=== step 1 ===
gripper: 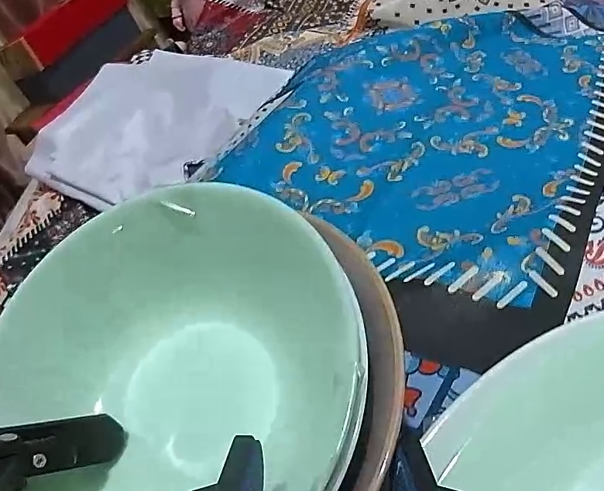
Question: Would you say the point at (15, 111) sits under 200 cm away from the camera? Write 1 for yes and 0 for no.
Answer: 1

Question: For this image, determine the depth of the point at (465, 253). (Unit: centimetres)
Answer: 18.2 cm

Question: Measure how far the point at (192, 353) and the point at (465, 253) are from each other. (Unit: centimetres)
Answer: 11.3 cm

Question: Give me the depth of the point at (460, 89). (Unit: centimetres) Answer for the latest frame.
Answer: 26.3 cm

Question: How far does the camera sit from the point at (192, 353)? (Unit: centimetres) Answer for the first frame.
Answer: 17.4 cm

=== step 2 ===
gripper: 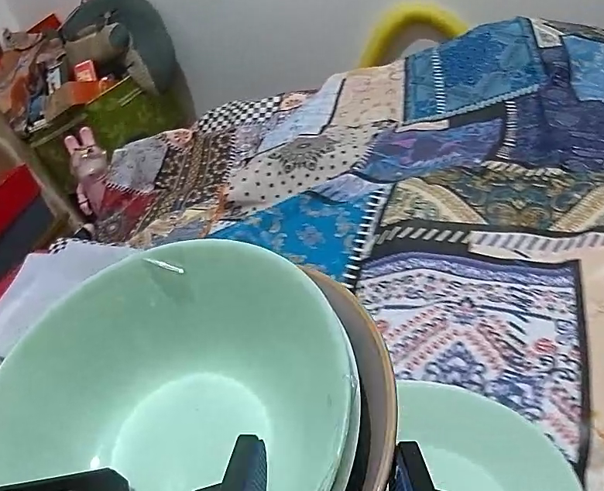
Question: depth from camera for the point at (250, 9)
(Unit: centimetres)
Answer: 153.5 cm

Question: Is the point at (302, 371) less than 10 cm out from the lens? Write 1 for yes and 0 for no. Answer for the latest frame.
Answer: 0

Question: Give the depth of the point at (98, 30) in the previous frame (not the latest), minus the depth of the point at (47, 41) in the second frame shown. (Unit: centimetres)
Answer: -71.5 cm

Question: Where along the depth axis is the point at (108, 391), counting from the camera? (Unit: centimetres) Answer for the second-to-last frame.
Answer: 17.2 cm

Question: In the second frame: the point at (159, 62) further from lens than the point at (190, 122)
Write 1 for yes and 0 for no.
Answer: 0

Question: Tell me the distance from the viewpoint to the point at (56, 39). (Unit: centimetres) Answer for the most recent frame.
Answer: 157.3 cm

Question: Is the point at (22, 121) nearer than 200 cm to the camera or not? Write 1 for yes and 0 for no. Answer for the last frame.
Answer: 1

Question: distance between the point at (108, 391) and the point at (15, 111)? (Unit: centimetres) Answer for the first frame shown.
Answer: 146.3 cm

